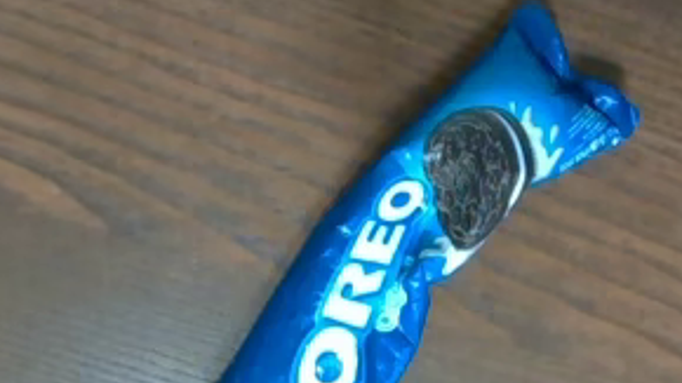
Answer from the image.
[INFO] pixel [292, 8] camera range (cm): 29.9
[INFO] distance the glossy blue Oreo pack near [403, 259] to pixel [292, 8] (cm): 10.6
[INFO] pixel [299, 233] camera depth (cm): 29.4
